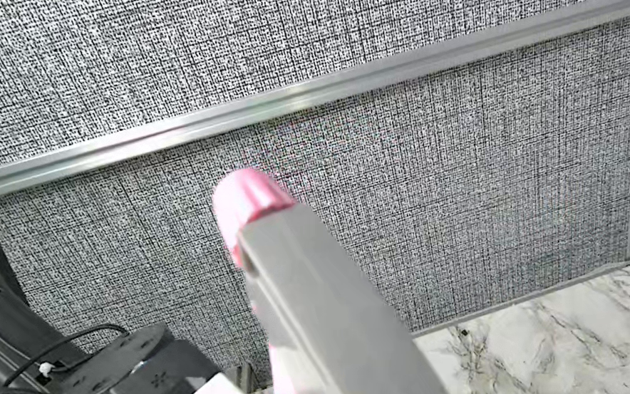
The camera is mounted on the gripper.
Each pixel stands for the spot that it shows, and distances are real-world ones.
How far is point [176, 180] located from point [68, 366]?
40.2 cm
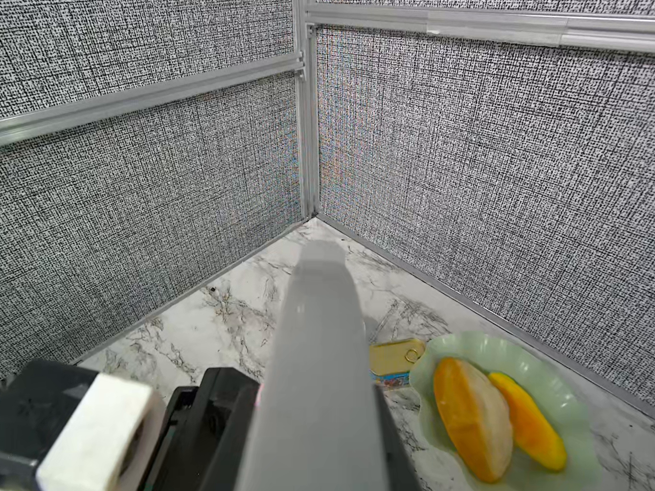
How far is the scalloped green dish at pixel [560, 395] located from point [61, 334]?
85.9 cm
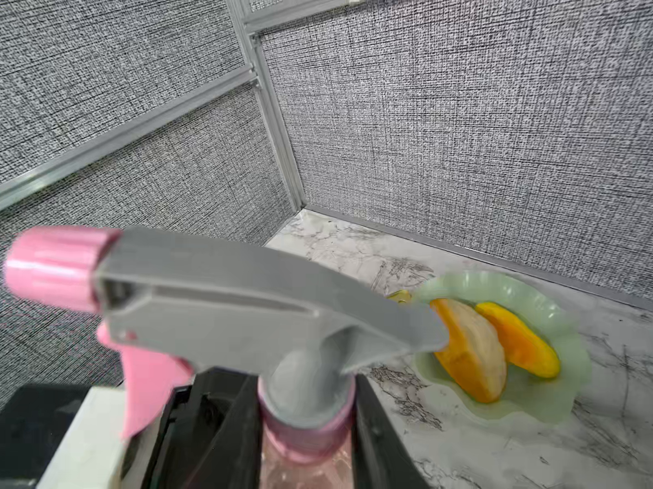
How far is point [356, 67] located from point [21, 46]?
55.3 cm
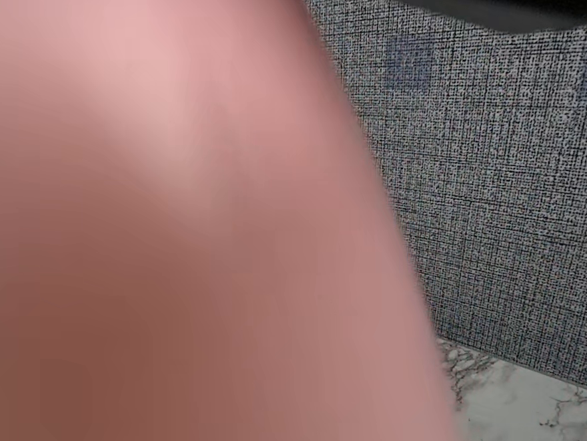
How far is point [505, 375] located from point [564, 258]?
15.6 cm
